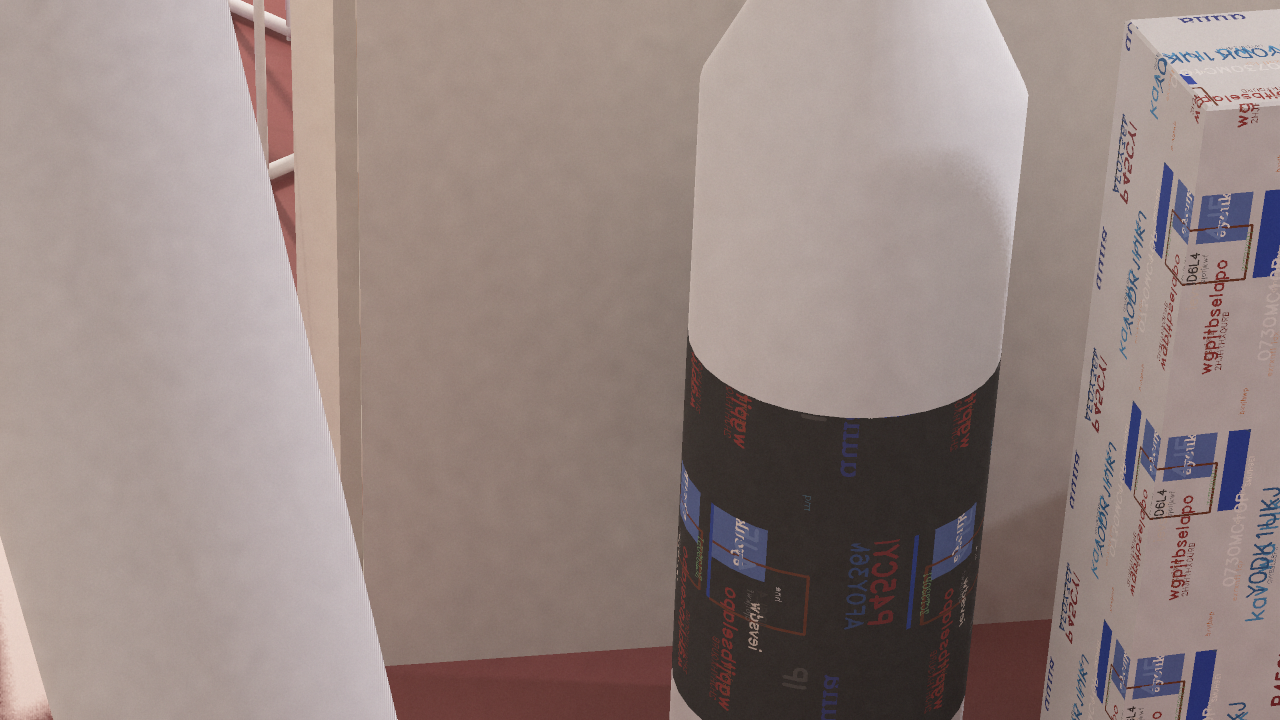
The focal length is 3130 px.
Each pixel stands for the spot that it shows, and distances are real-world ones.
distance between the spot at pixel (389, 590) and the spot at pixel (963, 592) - 0.19 m
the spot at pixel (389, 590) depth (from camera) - 0.98 m
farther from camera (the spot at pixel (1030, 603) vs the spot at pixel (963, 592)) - the spot at pixel (1030, 603)
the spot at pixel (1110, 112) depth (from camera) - 0.94 m
